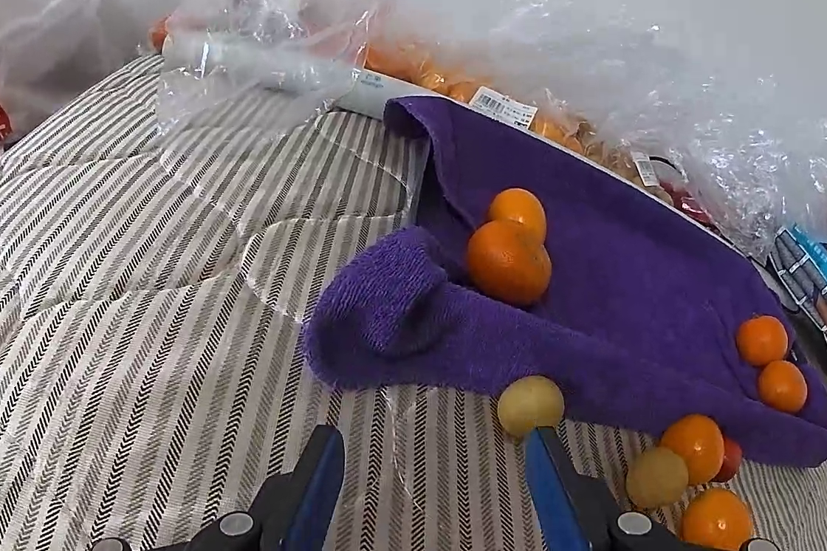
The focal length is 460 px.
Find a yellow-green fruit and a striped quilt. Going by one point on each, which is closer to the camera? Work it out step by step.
Yellow-green fruit: pixel (530, 402), depth ~ 16.1 cm
Striped quilt: pixel (79, 363), depth ~ 11.9 cm
Comparison: 11.9 < 16.1
Closer: striped quilt
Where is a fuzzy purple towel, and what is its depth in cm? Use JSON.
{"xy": [633, 326], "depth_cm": 24.8}
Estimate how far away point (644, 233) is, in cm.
33.8
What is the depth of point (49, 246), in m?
0.139
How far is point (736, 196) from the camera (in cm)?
38.7
